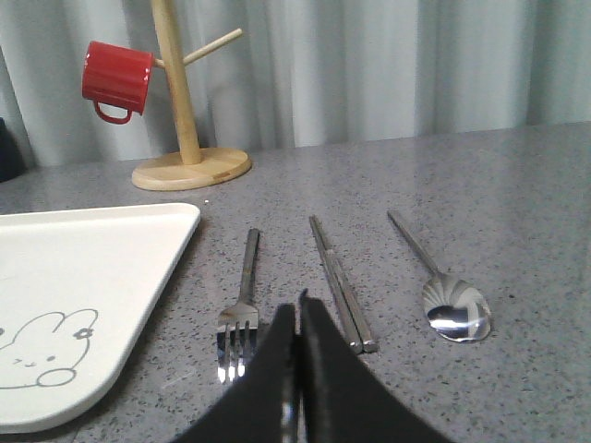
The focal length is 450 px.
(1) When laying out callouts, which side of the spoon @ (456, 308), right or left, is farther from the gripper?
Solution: Right.
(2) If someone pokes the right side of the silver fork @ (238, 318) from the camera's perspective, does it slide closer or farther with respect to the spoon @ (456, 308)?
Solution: Farther.
